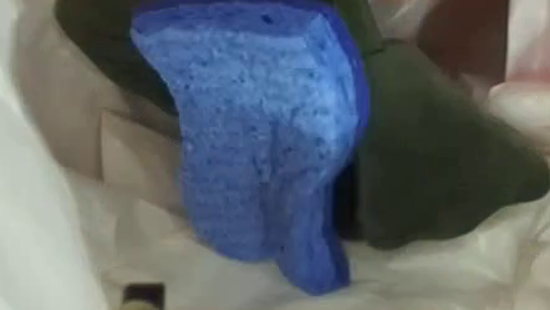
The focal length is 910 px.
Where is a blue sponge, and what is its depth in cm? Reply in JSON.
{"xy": [251, 51], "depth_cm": 26.7}
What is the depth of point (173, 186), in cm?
34.5
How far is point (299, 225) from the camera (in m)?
0.300
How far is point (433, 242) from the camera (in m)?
0.323
